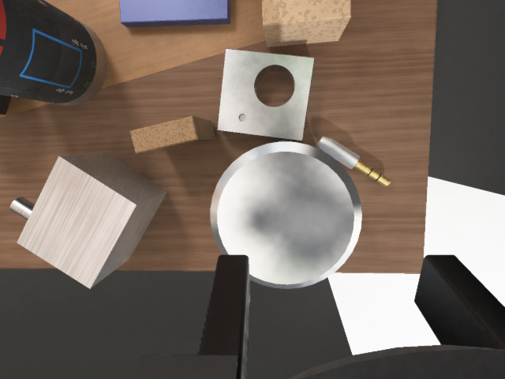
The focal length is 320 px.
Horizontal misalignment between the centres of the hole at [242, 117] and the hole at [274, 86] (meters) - 0.032 m
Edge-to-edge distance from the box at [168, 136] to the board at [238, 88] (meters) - 0.006 m
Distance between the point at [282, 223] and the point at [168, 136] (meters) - 0.107 m
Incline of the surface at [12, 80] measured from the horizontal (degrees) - 90 degrees
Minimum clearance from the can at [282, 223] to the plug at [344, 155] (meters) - 0.005 m
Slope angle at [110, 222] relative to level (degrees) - 0 degrees
